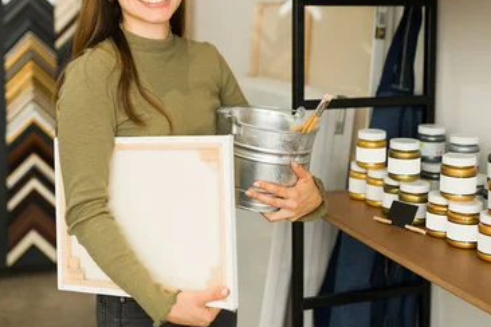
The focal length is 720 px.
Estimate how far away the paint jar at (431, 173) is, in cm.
173.8
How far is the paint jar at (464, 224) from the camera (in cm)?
147.4
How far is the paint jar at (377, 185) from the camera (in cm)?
178.2
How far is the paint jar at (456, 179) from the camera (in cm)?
151.6
